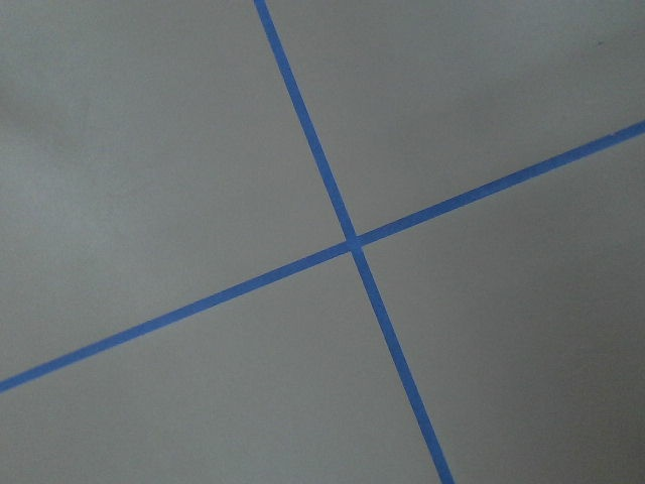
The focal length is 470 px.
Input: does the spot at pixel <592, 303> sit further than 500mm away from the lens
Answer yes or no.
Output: No
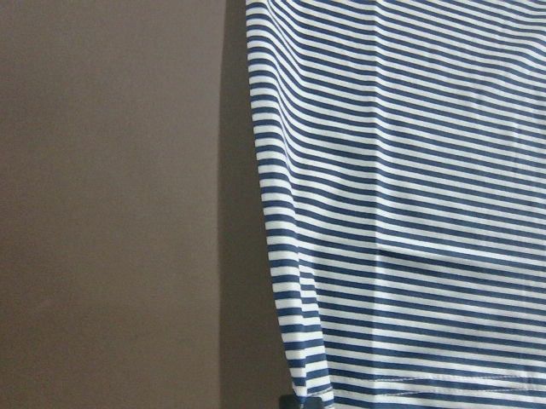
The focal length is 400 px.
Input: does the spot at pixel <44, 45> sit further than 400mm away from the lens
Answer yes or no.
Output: No
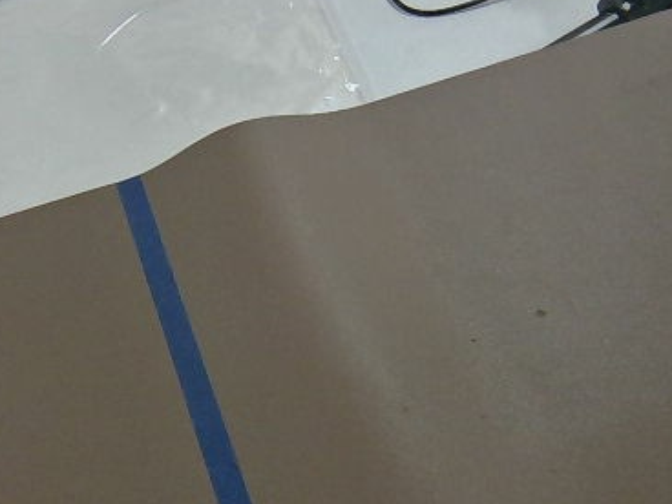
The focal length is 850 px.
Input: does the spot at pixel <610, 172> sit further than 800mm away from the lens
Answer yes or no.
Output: No
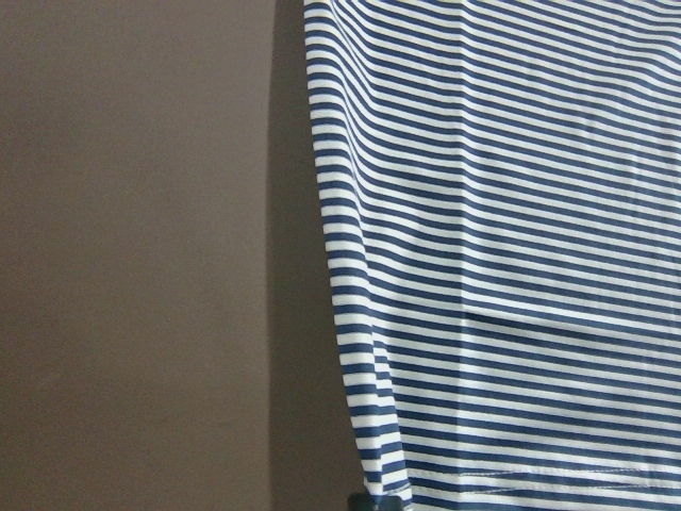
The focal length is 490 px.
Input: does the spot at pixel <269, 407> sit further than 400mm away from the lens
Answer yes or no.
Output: No
